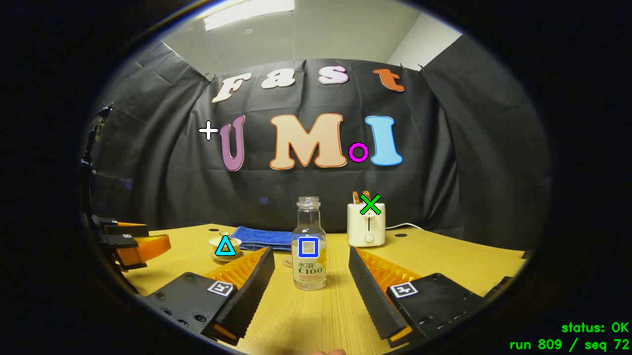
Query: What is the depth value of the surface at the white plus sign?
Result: Roughly 821 mm
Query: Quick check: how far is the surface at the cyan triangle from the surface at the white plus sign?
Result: Roughly 917 mm
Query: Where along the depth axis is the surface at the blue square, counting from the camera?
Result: Roughly 233 mm
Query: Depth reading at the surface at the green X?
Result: Roughly 488 mm
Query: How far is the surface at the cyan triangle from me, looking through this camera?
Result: Roughly 313 mm
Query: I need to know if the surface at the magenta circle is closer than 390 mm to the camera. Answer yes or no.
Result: No
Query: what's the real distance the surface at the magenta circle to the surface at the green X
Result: Roughly 333 mm
